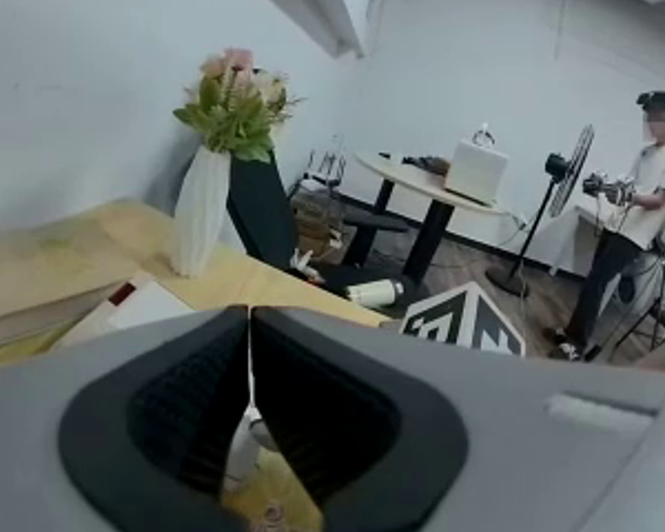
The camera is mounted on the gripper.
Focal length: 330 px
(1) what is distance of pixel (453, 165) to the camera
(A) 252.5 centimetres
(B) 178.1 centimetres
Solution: B
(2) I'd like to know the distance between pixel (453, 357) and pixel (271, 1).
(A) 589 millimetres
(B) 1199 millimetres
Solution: B
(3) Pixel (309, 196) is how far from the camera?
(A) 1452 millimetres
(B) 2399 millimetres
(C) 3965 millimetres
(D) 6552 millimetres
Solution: B
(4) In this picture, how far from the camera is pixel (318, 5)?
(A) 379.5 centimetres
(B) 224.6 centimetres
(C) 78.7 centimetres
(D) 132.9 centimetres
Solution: D
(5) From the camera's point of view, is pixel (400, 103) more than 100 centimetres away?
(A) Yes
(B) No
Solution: A
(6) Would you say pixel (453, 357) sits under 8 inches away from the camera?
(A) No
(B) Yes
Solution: B
